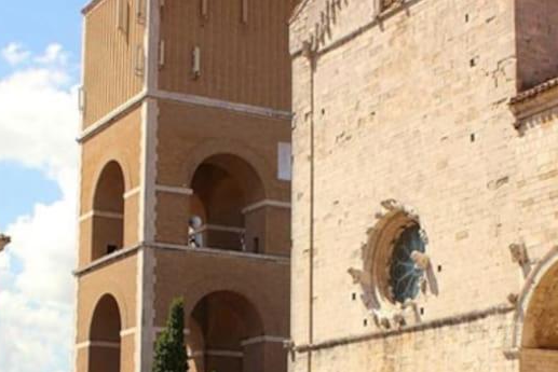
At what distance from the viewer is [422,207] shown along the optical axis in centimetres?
2879

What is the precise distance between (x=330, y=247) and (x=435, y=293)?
13.2 ft

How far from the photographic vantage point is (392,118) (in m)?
30.1

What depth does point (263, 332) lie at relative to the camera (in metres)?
44.6

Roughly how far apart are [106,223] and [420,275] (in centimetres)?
2000

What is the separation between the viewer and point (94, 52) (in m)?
48.2

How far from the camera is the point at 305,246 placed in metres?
32.5

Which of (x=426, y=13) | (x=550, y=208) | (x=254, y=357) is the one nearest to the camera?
(x=550, y=208)

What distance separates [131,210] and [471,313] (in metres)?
19.1

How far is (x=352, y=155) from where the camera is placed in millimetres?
31291

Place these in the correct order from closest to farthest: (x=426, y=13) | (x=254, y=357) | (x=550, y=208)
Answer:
(x=550, y=208) → (x=426, y=13) → (x=254, y=357)

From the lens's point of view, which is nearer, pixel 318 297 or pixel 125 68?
pixel 318 297

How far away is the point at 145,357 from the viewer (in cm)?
4245

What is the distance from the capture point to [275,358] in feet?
146

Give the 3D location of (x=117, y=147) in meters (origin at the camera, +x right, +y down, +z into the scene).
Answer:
(-4.84, -1.16, 45.80)

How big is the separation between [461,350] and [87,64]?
962 inches

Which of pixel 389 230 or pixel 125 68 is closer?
pixel 389 230

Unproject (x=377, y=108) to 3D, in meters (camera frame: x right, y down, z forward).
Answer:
(1.98, -1.57, 30.61)

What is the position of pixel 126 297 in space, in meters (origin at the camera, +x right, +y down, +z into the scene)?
(-4.35, 3.18, 43.65)

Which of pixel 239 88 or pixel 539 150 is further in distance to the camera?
pixel 239 88

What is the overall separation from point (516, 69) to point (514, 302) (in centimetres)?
415

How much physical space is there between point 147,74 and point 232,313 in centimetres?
805

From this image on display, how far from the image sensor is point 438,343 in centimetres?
2776
